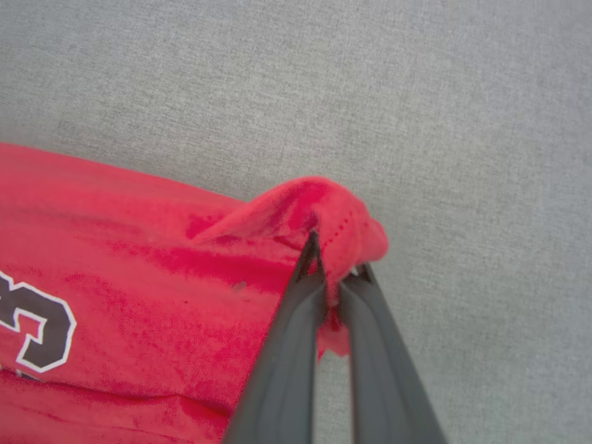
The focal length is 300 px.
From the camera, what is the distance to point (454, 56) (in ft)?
0.65

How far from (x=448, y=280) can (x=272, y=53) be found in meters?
0.18

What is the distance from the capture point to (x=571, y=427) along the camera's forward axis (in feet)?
0.54

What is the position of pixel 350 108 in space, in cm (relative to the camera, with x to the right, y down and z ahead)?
(3.5, -7.4, 19.2)

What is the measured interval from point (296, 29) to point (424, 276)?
7.25 inches

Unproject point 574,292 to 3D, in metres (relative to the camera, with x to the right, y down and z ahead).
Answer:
(0.180, 0.046, 0.174)

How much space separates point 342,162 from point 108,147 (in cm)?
14.4

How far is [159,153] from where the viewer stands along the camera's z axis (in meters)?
0.19

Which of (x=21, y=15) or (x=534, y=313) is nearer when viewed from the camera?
(x=534, y=313)

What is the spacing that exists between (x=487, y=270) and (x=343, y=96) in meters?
0.14

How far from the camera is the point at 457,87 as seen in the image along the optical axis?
193 mm

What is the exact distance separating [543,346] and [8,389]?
0.32 m

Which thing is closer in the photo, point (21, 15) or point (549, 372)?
point (549, 372)

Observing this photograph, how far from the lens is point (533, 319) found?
17.3 centimetres

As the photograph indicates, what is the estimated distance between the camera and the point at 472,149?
0.611 feet

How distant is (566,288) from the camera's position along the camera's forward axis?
17.5cm

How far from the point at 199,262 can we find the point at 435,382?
15.6cm

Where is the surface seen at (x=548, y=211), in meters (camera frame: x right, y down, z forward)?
(0.166, -0.007, 0.180)

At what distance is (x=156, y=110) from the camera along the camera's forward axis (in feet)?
0.65

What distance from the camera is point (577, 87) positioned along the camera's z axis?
0.19 meters
